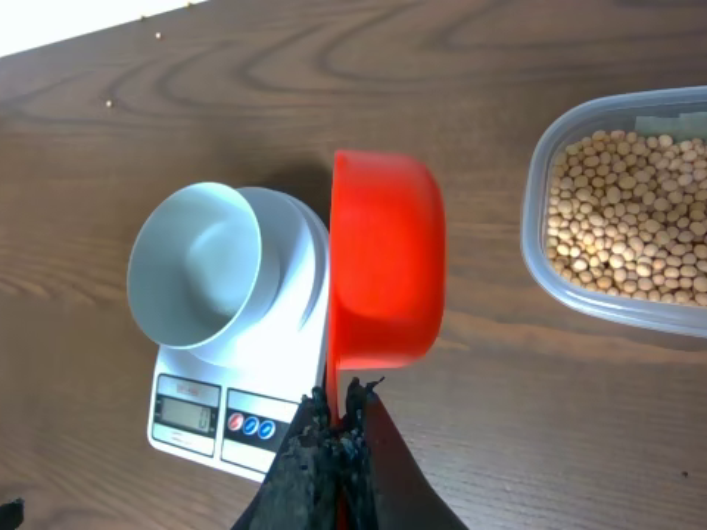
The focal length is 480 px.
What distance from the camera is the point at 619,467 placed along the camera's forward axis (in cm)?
27.7

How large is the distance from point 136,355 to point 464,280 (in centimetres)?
30.7

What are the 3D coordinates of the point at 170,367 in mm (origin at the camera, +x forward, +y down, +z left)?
(391, 85, 154)

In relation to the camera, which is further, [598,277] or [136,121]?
[136,121]

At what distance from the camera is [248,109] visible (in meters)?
0.46

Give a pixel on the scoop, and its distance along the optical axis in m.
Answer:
(386, 258), 0.094 m

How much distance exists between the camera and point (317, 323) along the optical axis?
0.35m

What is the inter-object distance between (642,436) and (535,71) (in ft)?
0.82

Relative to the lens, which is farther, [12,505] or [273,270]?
[273,270]

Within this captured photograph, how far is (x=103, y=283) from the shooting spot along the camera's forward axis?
476 mm

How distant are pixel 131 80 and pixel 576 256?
51.7 cm

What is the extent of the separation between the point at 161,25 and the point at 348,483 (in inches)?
24.10

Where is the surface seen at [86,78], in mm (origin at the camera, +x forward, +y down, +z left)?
(580, -236, 338)

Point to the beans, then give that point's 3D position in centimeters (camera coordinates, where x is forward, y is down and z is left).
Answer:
(685, 214), at (25.2, -2.6, -16.9)

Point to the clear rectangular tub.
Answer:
(553, 265)

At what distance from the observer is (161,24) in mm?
545

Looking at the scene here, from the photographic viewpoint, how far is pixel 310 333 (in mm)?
347

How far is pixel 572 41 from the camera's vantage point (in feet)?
1.14

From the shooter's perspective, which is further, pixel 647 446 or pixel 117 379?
pixel 117 379

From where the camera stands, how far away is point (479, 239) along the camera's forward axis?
0.34 metres

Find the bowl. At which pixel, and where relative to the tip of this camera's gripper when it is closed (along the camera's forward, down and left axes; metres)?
(198, 265), offset (0.285, -0.034, 0.120)
